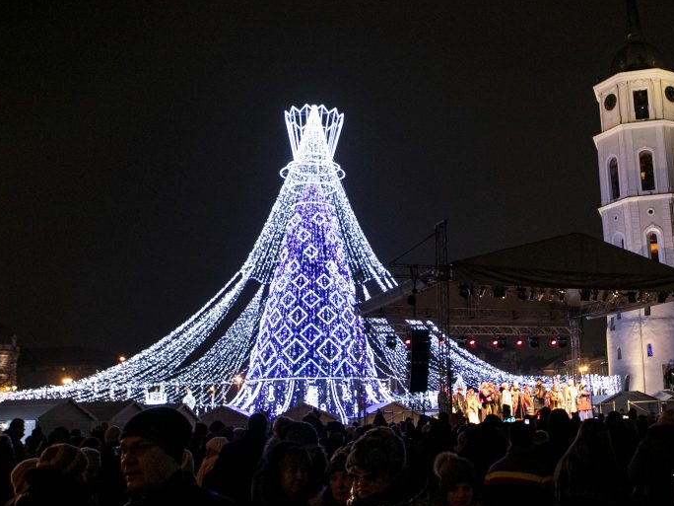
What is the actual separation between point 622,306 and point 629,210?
1472 centimetres

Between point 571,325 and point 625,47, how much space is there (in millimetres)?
21173

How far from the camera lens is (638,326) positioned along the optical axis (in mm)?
36943

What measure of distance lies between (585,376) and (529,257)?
18.7 meters

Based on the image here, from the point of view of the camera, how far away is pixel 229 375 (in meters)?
28.3

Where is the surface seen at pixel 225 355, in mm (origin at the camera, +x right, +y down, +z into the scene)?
(-4070, 3742, 28010)

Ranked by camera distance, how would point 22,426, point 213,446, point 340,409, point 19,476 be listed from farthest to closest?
point 340,409, point 22,426, point 213,446, point 19,476

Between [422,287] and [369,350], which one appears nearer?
[422,287]

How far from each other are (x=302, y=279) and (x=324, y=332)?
1.92 meters

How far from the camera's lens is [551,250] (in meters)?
18.6

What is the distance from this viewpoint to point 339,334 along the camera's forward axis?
25482 millimetres

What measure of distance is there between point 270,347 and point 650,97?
25.4 metres

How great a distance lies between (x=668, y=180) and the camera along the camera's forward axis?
37259 mm

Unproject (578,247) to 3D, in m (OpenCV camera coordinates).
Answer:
(6.10, -0.15, 18.82)

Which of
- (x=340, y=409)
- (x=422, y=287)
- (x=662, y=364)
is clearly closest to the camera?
(x=422, y=287)

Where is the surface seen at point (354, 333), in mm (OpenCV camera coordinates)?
(585, 2732, 25669)

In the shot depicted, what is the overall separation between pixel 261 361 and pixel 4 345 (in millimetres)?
47084

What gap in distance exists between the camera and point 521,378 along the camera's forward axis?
28.2 meters

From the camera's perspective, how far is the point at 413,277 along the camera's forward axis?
63.1 feet

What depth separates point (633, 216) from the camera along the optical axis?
123 feet

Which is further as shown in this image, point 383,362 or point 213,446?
point 383,362

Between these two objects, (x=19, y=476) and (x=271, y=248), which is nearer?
(x=19, y=476)

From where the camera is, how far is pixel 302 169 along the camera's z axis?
2547cm
